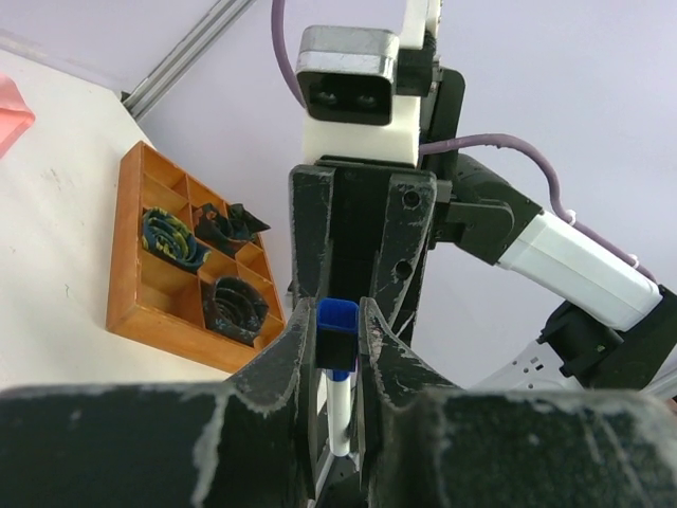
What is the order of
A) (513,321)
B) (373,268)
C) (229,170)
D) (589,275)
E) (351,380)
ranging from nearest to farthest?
(351,380) → (373,268) → (589,275) → (513,321) → (229,170)

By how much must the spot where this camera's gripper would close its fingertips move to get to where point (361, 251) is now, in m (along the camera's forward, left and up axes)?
(0.062, -0.011, 0.020)

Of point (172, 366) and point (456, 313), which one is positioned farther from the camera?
point (456, 313)

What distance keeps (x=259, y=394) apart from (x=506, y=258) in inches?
11.20

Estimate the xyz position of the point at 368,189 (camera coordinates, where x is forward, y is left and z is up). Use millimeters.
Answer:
(199, -11, 30)

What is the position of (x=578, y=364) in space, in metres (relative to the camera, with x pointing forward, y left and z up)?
(0.410, -0.234, -0.112)

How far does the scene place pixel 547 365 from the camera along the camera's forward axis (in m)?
0.435

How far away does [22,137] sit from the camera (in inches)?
19.67

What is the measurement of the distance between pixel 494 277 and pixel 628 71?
0.394 metres

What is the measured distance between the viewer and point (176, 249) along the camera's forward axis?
1.739 feet

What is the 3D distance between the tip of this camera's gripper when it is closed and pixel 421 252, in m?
0.072

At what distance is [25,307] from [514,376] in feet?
1.600

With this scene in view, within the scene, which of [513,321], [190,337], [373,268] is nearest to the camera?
[373,268]

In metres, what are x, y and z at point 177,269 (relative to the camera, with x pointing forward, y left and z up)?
(0.503, 0.205, -0.020)

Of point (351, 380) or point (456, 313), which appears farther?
point (456, 313)

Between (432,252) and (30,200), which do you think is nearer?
(30,200)

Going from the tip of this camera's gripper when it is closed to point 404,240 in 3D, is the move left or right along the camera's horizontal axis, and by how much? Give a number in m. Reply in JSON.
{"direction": "right", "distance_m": 0.030}

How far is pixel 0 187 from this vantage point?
0.425 m

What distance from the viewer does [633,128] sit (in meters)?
0.662

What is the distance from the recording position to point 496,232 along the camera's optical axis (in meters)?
0.288

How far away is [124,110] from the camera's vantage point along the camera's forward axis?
2.521 ft

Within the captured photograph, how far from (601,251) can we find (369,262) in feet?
0.792

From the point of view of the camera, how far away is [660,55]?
0.644m

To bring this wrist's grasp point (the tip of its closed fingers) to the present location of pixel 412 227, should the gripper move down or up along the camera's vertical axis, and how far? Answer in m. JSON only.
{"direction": "up", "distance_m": 0.031}

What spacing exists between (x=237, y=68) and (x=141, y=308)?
570 mm

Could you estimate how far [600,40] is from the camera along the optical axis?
659mm

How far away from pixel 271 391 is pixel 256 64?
83.5 cm
